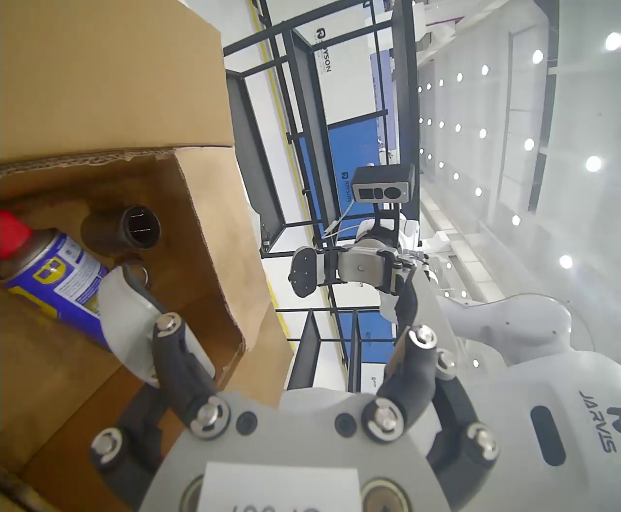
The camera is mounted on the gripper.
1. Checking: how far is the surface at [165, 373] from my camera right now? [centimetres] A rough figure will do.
7 centimetres
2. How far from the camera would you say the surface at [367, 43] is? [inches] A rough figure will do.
84 inches
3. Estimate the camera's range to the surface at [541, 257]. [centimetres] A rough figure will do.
406 centimetres
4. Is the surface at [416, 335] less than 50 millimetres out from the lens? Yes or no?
no
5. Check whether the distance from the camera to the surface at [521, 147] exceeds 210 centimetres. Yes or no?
yes
